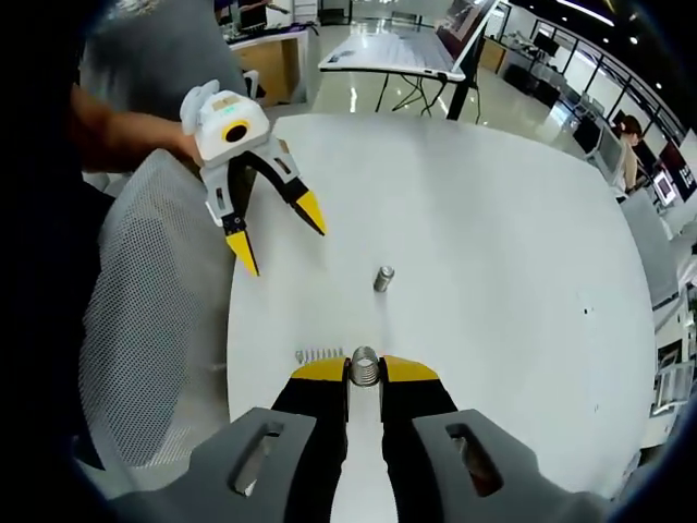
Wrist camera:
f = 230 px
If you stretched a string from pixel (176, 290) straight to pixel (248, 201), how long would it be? The estimated distance from pixel (248, 201) to pixel (176, 290) is 18.0 cm.
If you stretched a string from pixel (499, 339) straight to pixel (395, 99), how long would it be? The estimated distance from pixel (395, 99) to pixel (499, 339) is 211.7 cm.
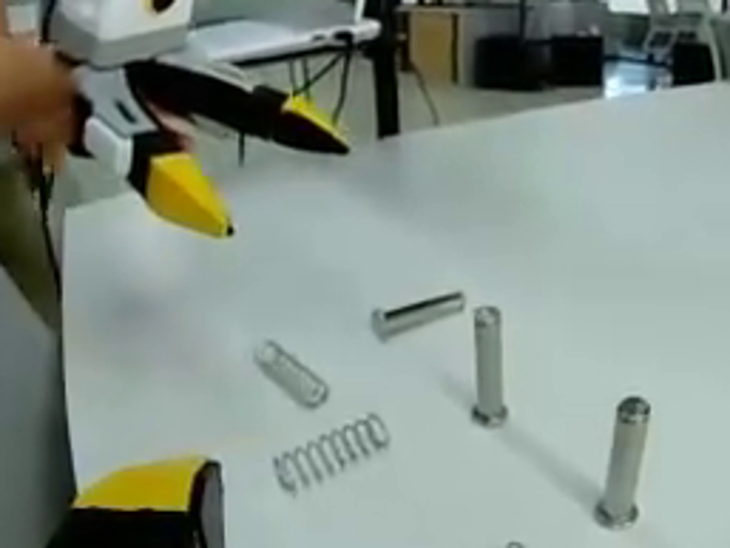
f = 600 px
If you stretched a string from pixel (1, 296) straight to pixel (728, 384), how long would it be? The estimated distance from pixel (728, 384) to pixel (1, 296) is 42.0 cm.
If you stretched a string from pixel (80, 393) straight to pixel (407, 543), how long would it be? The estimated distance from pixel (407, 543) to pixel (80, 393) is 21.3 cm.
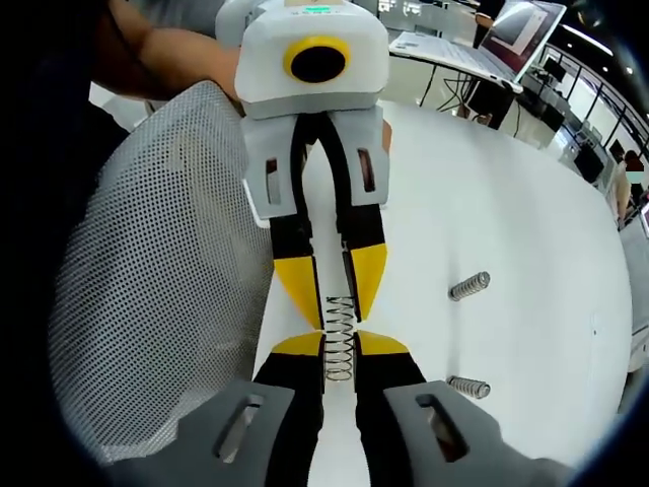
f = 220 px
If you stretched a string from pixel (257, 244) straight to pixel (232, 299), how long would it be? The estimated distance from pixel (232, 299) to pixel (257, 244) is 6.4 cm.
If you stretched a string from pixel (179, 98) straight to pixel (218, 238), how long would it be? The estimated distance from pixel (218, 238) to pixel (179, 98) is 13.0 cm.
